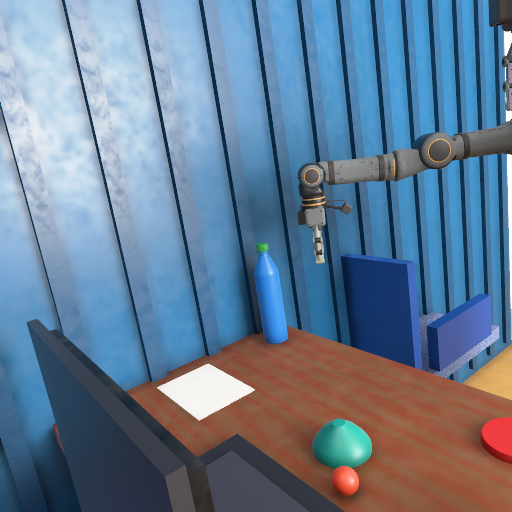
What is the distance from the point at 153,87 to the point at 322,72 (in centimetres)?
62.5

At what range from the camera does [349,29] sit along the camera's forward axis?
1.526m

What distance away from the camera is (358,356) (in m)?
1.171

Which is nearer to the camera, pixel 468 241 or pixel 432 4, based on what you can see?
pixel 432 4

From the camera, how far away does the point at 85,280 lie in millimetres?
1094

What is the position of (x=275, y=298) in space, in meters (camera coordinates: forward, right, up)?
(1.289, 0.056, -0.123)

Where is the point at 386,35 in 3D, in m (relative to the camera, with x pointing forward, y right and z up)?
(1.673, 0.490, 0.827)

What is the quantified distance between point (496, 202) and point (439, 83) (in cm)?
78.4

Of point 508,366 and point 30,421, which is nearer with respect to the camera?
point 30,421

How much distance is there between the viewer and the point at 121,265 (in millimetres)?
1145

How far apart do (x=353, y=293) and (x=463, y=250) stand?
84.4cm

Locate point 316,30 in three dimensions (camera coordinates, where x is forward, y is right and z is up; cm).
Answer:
(146.4, 19.9, 74.0)

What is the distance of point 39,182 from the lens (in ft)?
3.260

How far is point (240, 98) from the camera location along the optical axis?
131.2 centimetres

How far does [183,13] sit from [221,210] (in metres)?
0.532

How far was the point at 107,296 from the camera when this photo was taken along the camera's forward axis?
1130mm

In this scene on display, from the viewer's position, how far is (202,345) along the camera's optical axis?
51.74 inches

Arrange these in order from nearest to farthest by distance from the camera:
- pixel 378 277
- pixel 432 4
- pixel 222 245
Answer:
pixel 222 245, pixel 378 277, pixel 432 4

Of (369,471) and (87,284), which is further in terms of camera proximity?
(87,284)

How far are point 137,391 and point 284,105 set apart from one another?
3.137ft

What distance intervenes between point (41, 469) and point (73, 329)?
347 millimetres

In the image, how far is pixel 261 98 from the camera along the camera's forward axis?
53.45 inches

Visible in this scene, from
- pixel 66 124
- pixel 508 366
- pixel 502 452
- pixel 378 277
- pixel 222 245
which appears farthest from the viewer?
pixel 508 366
